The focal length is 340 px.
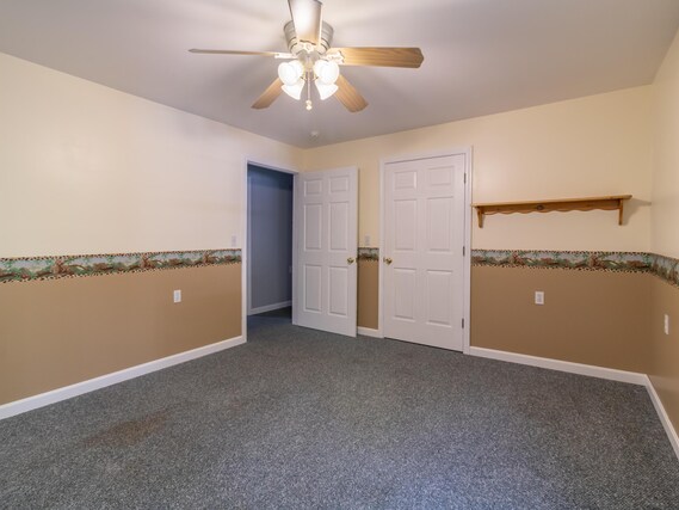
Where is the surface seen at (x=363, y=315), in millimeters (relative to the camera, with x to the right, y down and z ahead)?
(290, 738, 4116)

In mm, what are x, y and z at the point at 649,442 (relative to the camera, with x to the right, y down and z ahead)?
(1750, 1056, 1928)

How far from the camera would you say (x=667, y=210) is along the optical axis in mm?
2165

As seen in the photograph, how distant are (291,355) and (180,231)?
1.61m

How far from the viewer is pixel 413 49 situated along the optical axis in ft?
5.38

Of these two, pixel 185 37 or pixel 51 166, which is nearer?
pixel 185 37

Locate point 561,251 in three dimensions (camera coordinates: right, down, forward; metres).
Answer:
(1.96, -0.03, 3.01)

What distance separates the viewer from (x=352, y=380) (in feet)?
9.12

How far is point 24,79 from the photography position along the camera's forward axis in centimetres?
227

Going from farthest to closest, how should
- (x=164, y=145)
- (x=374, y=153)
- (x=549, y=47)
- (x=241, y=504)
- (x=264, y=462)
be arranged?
1. (x=374, y=153)
2. (x=164, y=145)
3. (x=549, y=47)
4. (x=264, y=462)
5. (x=241, y=504)

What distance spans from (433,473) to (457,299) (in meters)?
2.06

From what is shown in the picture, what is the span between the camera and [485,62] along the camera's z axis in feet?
7.56

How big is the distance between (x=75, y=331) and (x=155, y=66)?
6.64ft

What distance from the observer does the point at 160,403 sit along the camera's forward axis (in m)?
2.38

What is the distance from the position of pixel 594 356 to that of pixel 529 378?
1.97 ft

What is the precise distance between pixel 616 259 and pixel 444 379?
1.71m

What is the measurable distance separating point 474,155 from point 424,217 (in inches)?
30.6

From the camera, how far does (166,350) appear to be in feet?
10.1

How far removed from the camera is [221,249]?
3.56 meters

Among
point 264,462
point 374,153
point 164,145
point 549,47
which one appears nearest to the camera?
point 264,462

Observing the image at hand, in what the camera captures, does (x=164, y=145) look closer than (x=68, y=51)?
No

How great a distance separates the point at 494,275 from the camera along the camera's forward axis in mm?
3316

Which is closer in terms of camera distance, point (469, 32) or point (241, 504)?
point (241, 504)
